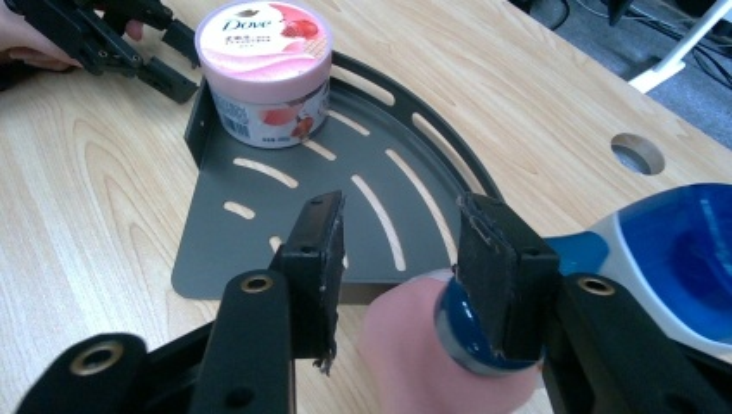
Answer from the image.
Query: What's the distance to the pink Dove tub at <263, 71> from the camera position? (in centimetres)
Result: That's 25.0 centimetres.
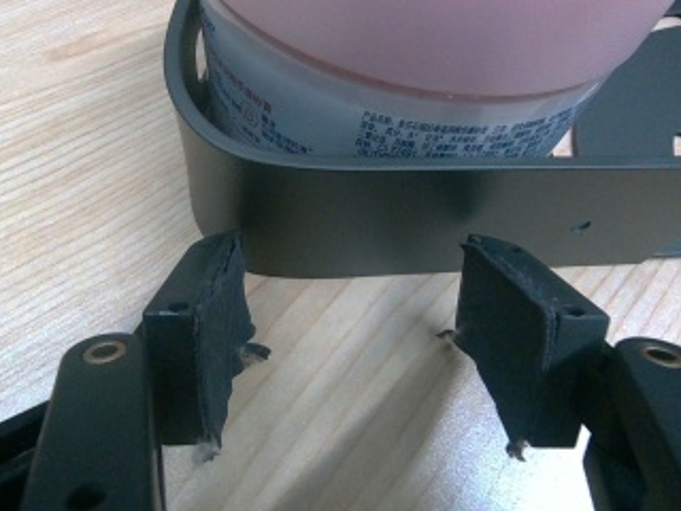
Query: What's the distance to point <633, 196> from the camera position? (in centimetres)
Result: That's 10.2 centimetres.
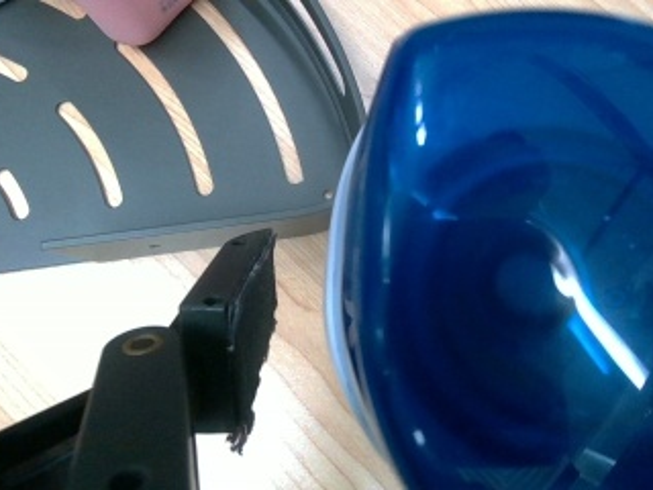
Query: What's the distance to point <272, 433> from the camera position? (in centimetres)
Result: That's 18.6 centimetres.
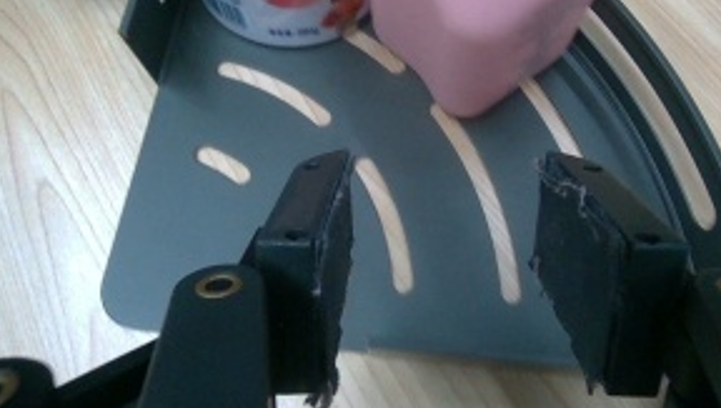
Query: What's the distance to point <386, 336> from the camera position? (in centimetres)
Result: That's 19.9 centimetres.
